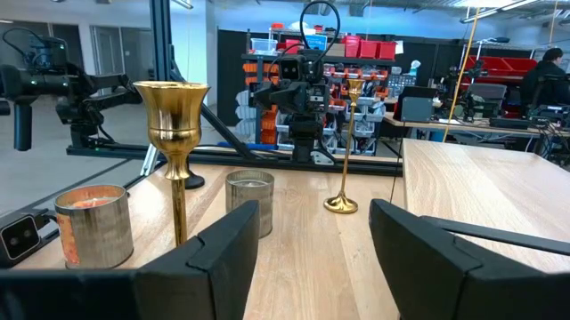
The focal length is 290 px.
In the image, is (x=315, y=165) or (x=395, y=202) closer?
(x=395, y=202)

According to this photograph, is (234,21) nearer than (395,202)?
No

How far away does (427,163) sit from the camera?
369 mm

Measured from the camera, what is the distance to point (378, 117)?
7.169 ft

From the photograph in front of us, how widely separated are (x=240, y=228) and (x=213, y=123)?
2.262 ft

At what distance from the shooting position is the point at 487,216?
9.08 inches

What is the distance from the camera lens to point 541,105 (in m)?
2.538

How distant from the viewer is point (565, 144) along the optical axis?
2318mm

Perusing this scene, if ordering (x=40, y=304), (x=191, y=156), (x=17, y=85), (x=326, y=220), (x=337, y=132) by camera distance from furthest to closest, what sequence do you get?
(x=337, y=132), (x=191, y=156), (x=17, y=85), (x=326, y=220), (x=40, y=304)

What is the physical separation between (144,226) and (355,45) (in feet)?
6.659

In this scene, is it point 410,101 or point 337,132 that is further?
point 337,132

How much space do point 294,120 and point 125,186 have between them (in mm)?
409

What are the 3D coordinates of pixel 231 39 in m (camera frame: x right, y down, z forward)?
(-0.666, -1.501, 3.549)

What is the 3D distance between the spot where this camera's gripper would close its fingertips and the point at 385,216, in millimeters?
27

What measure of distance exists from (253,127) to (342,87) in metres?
0.930

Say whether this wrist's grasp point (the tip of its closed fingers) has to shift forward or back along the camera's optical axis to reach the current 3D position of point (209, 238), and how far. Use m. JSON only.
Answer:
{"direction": "back", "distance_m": 0.036}

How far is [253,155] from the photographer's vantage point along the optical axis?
0.764 meters

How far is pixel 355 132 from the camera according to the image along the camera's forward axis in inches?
88.90

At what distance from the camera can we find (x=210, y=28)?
3.853 m

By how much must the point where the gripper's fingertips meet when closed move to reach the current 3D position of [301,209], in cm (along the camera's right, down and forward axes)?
(2.1, 7.4, 44.1)

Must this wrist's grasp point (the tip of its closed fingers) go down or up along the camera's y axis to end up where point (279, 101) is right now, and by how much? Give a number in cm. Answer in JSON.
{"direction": "up", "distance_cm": 12.9}

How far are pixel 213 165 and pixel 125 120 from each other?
345.7 centimetres

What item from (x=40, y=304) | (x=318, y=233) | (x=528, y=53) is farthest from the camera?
(x=528, y=53)

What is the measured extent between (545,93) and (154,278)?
355.6 cm

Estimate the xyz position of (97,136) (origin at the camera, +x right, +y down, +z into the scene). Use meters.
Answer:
(-0.521, -0.068, 0.795)

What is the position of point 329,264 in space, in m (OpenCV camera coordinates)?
(0.061, 0.143, 0.396)

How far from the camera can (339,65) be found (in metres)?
2.161
